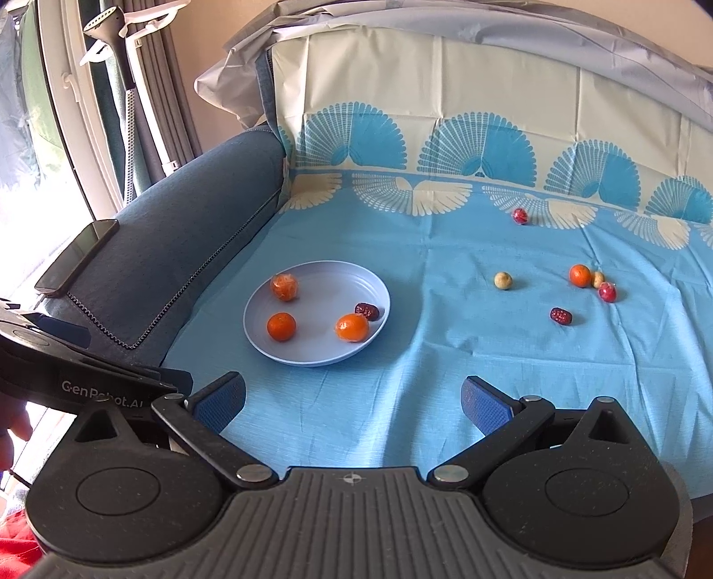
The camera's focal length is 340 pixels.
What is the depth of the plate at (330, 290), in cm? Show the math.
Actual span ~ 19.7 cm
Edge pixels: (243, 313), (388, 313)
Span in the image = 388 - 243 = 145 px
Distance from the camera = focal length * actual span / span in the image = 340 * 19.7 / 145 = 46.2 cm
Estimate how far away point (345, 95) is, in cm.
65.8
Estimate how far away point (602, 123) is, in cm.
51.8
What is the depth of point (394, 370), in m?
0.38
